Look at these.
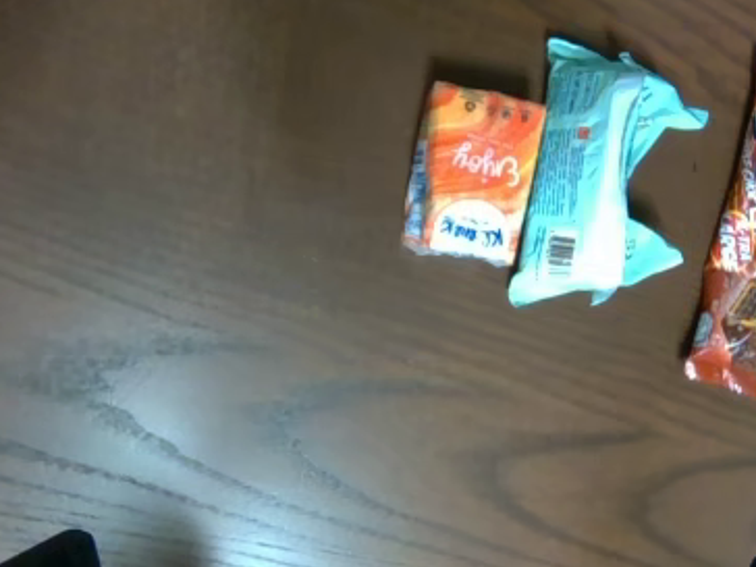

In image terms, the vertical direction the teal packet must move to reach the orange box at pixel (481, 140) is up.
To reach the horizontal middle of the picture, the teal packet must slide left.
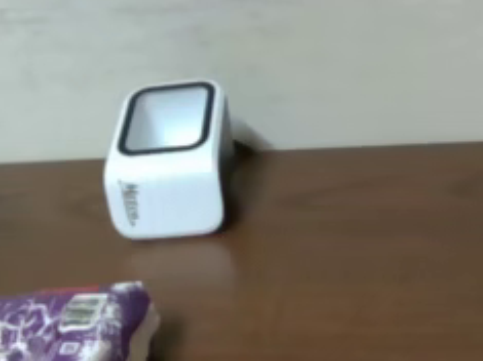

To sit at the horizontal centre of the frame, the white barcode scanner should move right.
